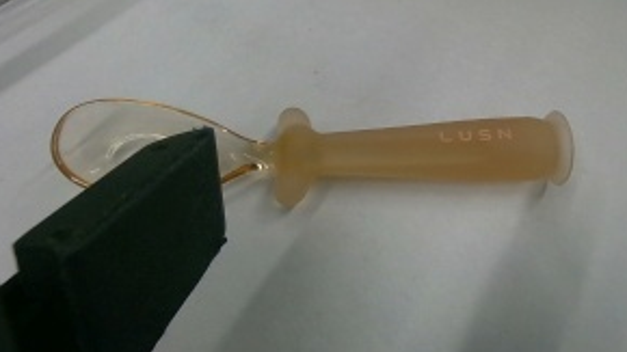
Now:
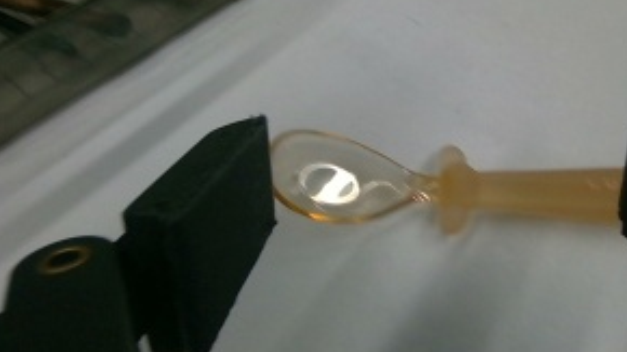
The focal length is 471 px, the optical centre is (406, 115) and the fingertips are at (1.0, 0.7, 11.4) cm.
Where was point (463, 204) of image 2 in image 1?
[303, 170]
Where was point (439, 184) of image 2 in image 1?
[277, 151]
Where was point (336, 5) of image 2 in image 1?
out of view
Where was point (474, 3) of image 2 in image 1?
out of view
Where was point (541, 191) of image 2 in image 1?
[391, 149]
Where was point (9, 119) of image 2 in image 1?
out of view
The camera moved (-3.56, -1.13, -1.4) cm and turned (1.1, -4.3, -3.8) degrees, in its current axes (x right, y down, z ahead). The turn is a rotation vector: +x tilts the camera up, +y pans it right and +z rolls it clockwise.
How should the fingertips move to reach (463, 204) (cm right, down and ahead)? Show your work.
In image 1: (303, 170)
Lens distortion: small
With the camera's turn undone = (303, 170) rotated by (-1.1, 4.3, 3.8) degrees = (336, 173)
Disparity in x = 336 − 463 = -127 px
Pixels from centre = 336 − 406 = -70 px
Depth = (focal length × move right − pixels from centre × move ahead) / disparity = (471 × (-3.56) − (-70) × (-1.4)) / (-127) = (-1676.76 − 98) / (-127) = -1774.76 / (-127) = 14.0 cm
Right of the camera = (x − centre x) × depth / focal length = (463 − 406) × 14.0 / 471 = 1.7 cm
Down from the camera = (y − centre y) × depth / focal length = (204 − 115) × 14.0 / 471 = 2.6 cm
Offset = (right, down, depth) − fingertips = (1.7, 2.6, 14.0) − (1.0, 0.7, 11.4) = (0.7, 1.9, 2.6) cm
Is that point where the fingertips would close? no
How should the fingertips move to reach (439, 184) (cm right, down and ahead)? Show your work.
In image 1: (277, 151)
Lens distortion: small
With the camera's turn undone = (277, 151) rotated by (-1.1, 4.3, 3.8) degrees = (312, 152)
Disparity in x = 312 − 439 = -127 px
Pixels from centre = 312 − 406 = -94 px
Depth = (focal length × move right − pixels from centre × move ahead) / disparity = (471 × (-3.56) − (-94) × (-1.4)) / (-127) = (-1676.76 − 131.6) / (-127) = -1808.36 / (-127) = 14.2 cm
Right of the camera = (x − centre x) × depth / focal length = (439 − 406) × 14.2 / 471 = 1.0 cm
Down from the camera = (y − centre y) × depth / focal length = (184 − 115) × 14.2 / 471 = 2.1 cm
Offset = (right, down, depth) − fingertips = (1.0, 2.1, 14.2) − (1.0, 0.7, 11.4) = (0.0, 1.4, 2.8) cm
Is that point where the fingertips would close? no
